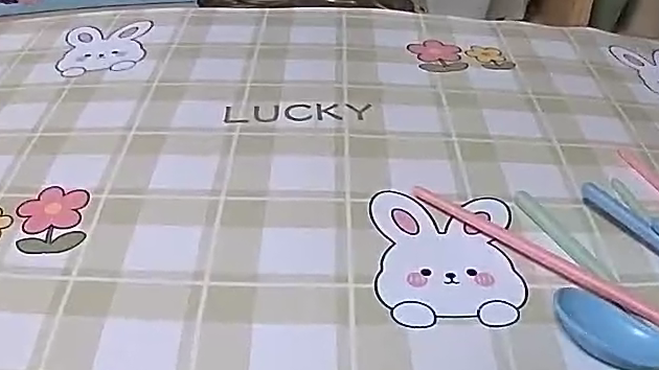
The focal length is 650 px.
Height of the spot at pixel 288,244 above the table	0.000 m.
